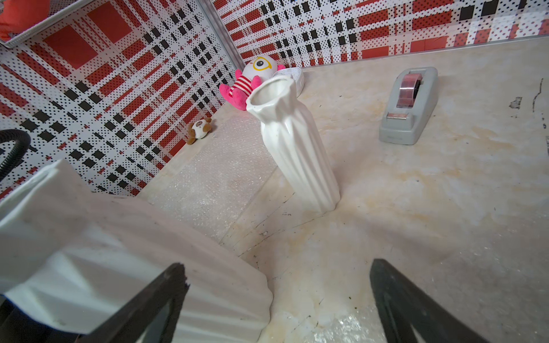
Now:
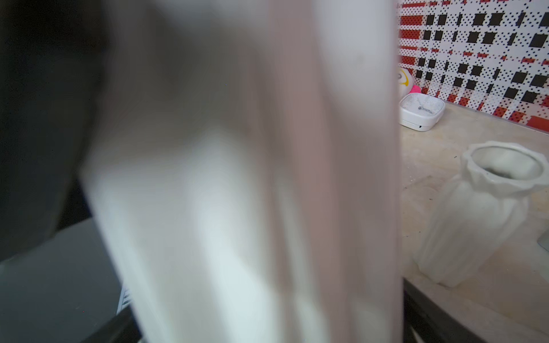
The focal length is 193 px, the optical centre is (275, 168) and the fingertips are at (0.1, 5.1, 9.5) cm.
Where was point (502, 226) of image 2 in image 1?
[294, 140]
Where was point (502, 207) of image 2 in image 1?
[285, 127]
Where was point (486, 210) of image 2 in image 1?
[279, 135]
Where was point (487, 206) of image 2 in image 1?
[278, 132]
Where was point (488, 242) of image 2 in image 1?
[304, 156]
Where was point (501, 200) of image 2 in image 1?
[282, 122]
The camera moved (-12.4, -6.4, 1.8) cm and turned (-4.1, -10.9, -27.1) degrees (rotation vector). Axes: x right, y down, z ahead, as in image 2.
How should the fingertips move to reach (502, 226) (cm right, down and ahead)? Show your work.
Same point in image 1: (294, 140)
Lens distortion: small
With the camera's turn undone = (294, 140) rotated by (4.1, 10.9, 27.1) degrees = (346, 146)
Shift in x = 346 - 502 = -156 px
Pixels from centre = 346 - 275 = 71 px
Depth = (focal length * move right - pixels from centre * move ahead) / shift = (193 * (-12.4) - 71 * 1.8) / (-156) = (-2393.2 - 127.8) / (-156) = -2521 / (-156) = 16.2 cm
Right of the camera ≈ 19.2 cm
Down from the camera ≈ 4.5 cm
Offset = (right, down, depth) - fingertips = (19.2, 4.5, 16.2) - (0.1, 5.1, 9.5) = (19.1, -0.6, 6.7) cm
Is that point where the fingertips would close? no
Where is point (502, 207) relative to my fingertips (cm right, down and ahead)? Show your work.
Same point in image 1: (285, 127)
Lens distortion: small
With the camera's turn undone = (285, 127) rotated by (4.1, 10.9, 27.1) degrees = (344, 129)
Shift in x = 344 - 502 = -158 px
Pixels from centre = 344 - 275 = 69 px
Depth = (focal length * move right - pixels from centre * move ahead) / shift = (193 * (-12.4) - 69 * 1.8) / (-158) = (-2393.2 - 124.2) / (-158) = -2517.4 / (-158) = 15.9 cm
Right of the camera ≈ 18.8 cm
Down from the camera ≈ 3.0 cm
Offset = (right, down, depth) - fingertips = (18.8, 3.0, 15.9) - (0.1, 5.1, 9.5) = (18.7, -2.1, 6.4) cm
Is that point where the fingertips would close? no
